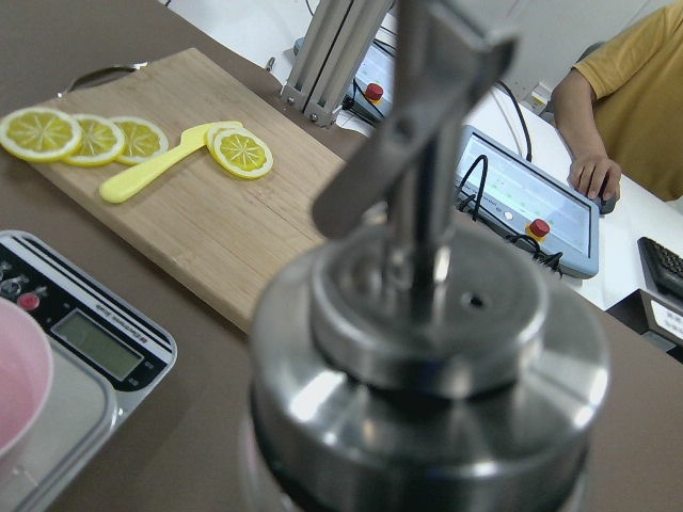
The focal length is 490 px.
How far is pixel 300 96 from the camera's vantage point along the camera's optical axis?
22.36 inches

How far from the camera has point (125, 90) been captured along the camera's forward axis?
0.469 meters

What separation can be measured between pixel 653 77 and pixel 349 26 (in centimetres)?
98.8

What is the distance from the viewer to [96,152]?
1.309 ft

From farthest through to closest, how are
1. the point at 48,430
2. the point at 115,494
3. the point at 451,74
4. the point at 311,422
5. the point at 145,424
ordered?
1. the point at 145,424
2. the point at 115,494
3. the point at 48,430
4. the point at 311,422
5. the point at 451,74

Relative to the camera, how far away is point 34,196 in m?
0.378

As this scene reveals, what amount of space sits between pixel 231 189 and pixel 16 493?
0.279m

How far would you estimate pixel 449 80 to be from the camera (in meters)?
0.100

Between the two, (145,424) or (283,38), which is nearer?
(145,424)

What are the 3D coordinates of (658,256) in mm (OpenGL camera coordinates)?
(593, -4, -924)

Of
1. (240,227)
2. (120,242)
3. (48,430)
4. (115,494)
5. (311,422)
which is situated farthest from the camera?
(240,227)

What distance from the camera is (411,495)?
0.372 ft

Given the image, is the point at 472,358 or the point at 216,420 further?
the point at 216,420

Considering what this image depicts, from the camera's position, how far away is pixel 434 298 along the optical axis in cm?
13.2

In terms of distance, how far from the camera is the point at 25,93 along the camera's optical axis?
434 mm

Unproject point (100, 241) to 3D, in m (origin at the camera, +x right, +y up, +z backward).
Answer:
(-0.186, 0.010, -0.378)

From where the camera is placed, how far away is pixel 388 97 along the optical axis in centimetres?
85.7

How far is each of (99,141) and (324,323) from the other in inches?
14.06

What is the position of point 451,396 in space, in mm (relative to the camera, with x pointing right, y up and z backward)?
(26, -34, -120)

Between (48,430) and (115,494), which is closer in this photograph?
(48,430)

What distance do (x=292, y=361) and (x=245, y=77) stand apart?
0.514m

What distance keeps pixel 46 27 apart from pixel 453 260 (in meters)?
0.539

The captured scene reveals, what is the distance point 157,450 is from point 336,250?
231mm
